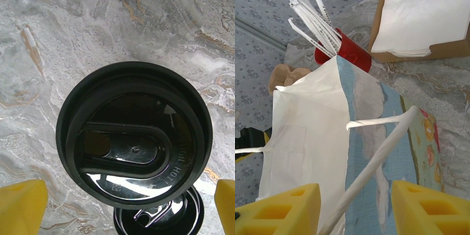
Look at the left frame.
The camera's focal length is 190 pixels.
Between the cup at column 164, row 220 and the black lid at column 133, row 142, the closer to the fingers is the black lid.
